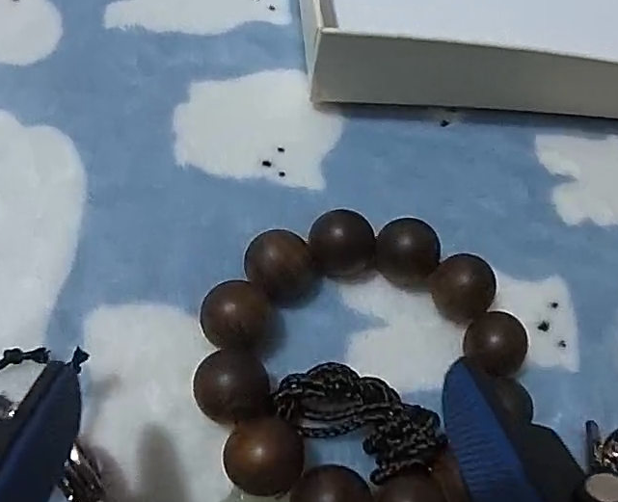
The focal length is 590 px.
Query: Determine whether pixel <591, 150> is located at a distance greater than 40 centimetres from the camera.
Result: Nope
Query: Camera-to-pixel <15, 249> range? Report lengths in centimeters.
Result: 16.6 centimetres
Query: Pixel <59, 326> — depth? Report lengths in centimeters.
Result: 15.8 centimetres
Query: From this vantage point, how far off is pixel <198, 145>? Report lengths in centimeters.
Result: 19.1 centimetres
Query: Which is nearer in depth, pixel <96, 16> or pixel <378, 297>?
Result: Pixel <378, 297>
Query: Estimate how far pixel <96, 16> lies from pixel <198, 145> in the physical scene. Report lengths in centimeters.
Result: 7.7 centimetres
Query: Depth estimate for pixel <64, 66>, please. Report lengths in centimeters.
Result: 19.8 centimetres
